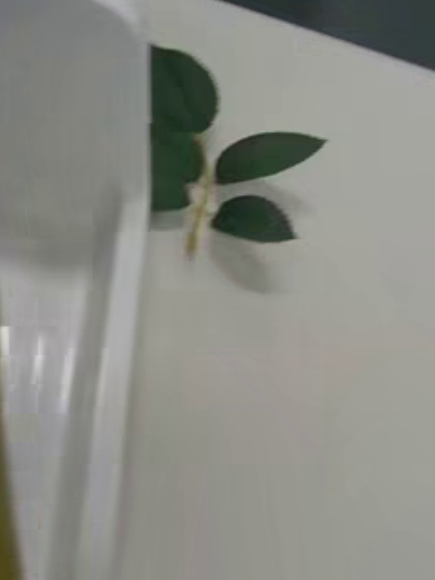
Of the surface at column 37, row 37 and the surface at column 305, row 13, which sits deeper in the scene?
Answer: the surface at column 305, row 13
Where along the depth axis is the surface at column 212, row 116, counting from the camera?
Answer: around 396 millimeters
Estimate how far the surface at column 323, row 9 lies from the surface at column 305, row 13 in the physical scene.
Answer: around 64 millimeters
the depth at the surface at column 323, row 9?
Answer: around 1815 millimeters
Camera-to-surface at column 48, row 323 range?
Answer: around 304 millimeters
